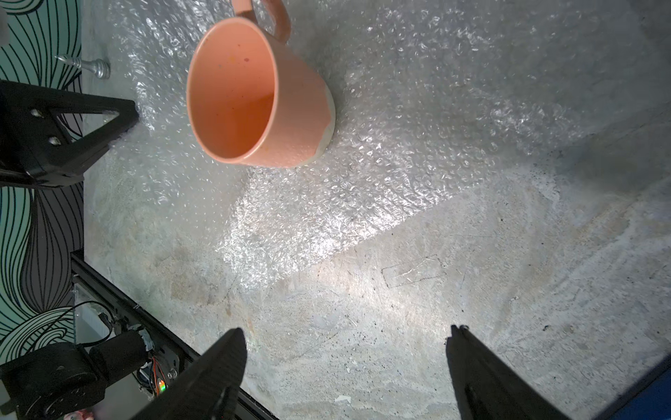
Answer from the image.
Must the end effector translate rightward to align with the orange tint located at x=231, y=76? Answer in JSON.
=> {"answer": false}
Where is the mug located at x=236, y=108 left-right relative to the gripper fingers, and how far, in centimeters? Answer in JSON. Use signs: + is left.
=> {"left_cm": 9.3}
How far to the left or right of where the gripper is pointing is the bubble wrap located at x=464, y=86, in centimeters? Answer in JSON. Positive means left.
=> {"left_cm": -9.6}
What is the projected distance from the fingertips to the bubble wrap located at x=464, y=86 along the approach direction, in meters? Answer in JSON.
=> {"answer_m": 0.146}
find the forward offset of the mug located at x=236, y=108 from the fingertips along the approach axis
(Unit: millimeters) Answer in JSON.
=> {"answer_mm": 154}
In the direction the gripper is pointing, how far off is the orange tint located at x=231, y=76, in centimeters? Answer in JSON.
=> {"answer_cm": 15.1}
